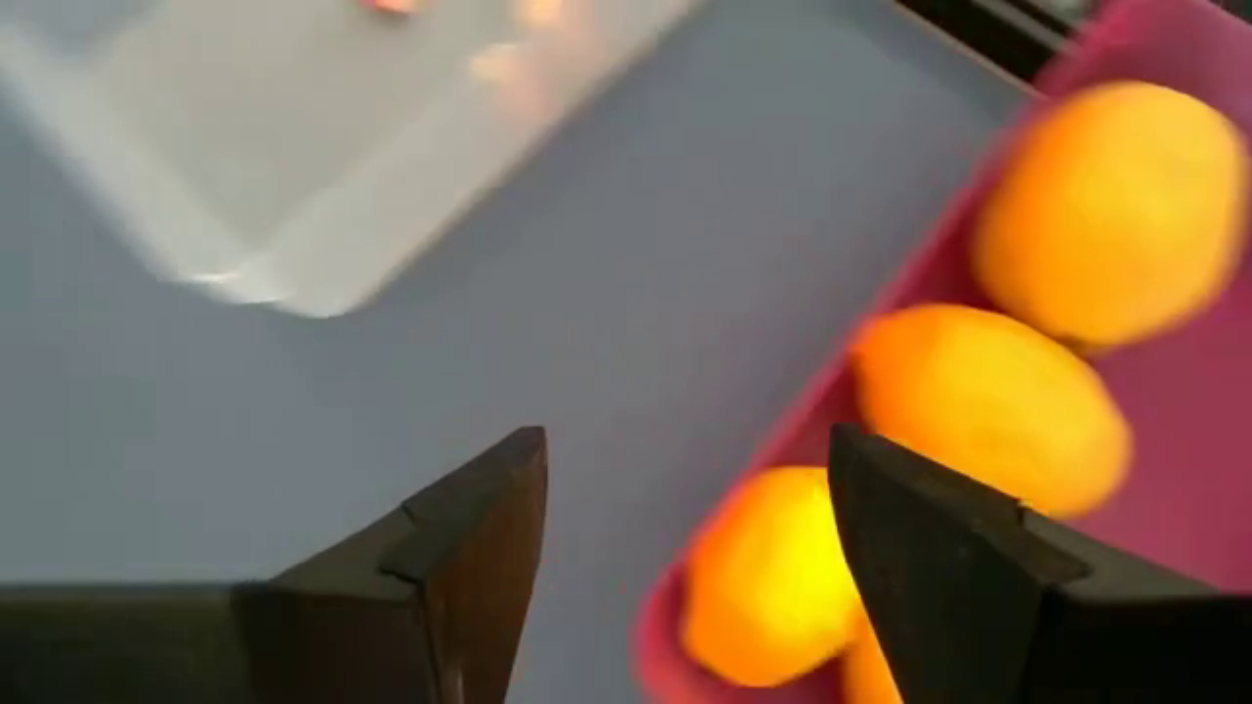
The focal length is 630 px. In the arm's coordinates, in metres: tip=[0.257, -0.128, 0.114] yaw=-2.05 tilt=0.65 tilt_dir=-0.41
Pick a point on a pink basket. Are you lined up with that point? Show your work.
Pink basket: at (1145, 497)
Where the gripper would land if lowered vertically: (675, 499)
Offset right in the image ≈ 0.160 m
Offset up in the image ≈ 0.001 m
Image right, in the arm's axes = (cos(yaw), sin(yaw)) = (cos(-2.05), sin(-2.05)) = (-0.461, -0.887)
Image up, in the arm's axes = (-sin(yaw), cos(yaw)) = (0.887, -0.461)
Move = offset right * image right + offset up * image up = 0.160 * (-0.461, -0.887) + 0.001 * (0.887, -0.461) = (-0.073, -0.142) m
Goal = tip + move = (0.257, -0.128) + (-0.073, -0.142) = (0.184, -0.270) m
Length of the move = sqrt((-0.073)^2 + (-0.142)^2) = 0.160 m
Lined up (within 0.02 m)? 0.160 >= 0.02, so no
